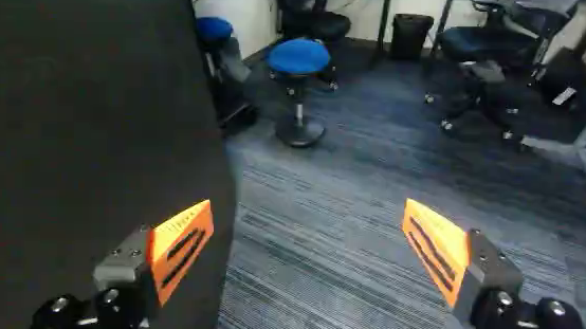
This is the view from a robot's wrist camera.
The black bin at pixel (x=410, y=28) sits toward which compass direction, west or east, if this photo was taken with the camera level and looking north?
east
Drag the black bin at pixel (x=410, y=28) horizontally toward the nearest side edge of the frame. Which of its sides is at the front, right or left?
right
